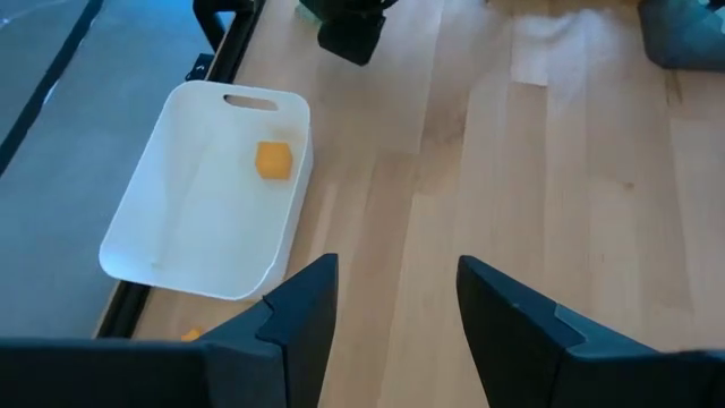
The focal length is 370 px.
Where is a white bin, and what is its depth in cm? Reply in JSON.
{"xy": [199, 234], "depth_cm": 39.0}
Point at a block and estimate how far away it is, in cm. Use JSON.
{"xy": [273, 162], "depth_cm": 39.1}
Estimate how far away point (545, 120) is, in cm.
43.5
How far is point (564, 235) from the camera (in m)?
0.382
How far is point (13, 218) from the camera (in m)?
1.358
